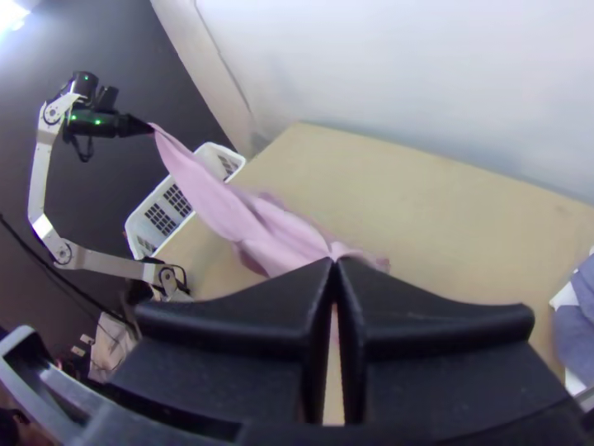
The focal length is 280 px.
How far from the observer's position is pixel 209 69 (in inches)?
50.14

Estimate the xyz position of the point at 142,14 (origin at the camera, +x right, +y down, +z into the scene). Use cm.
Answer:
(-99.0, -117.0, 115.5)

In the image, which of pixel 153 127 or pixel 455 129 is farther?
pixel 455 129

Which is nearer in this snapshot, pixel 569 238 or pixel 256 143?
pixel 569 238

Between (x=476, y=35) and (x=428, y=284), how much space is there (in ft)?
1.554

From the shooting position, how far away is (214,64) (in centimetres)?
118.9

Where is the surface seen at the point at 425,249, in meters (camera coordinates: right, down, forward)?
(0.239, 0.055, 0.494)

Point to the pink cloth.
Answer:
(271, 230)

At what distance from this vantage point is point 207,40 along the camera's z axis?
1053 millimetres

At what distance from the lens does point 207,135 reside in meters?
1.789

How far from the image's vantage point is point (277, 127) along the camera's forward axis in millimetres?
1224

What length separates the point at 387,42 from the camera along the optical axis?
0.520 meters

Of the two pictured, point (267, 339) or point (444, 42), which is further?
point (444, 42)

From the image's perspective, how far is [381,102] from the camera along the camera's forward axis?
681mm

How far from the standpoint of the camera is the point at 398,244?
0.529 metres

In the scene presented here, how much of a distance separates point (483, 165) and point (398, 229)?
0.980 ft

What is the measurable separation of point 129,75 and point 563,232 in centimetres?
198.7

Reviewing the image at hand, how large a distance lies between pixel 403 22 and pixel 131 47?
1.566 m
